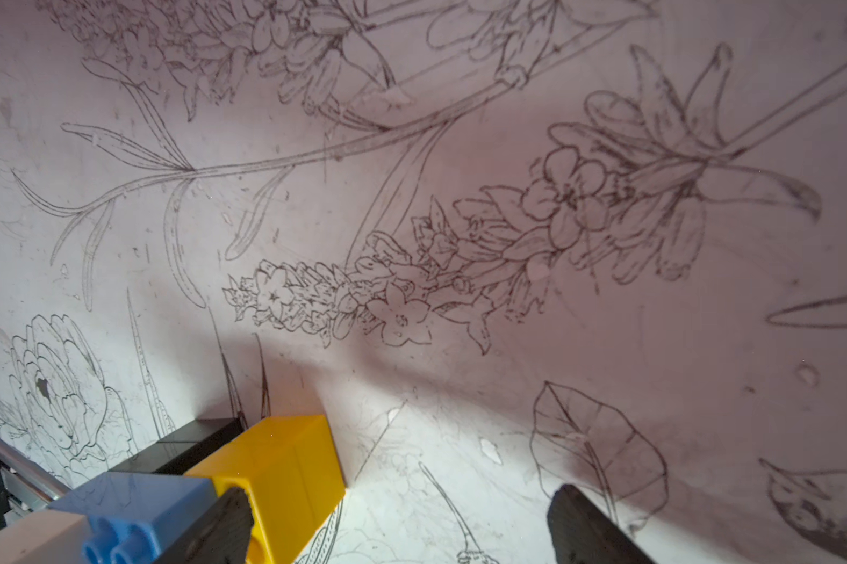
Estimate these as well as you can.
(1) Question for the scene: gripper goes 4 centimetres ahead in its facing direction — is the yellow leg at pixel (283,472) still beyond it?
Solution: No.
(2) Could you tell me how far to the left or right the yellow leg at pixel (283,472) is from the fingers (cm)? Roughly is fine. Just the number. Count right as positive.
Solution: -4
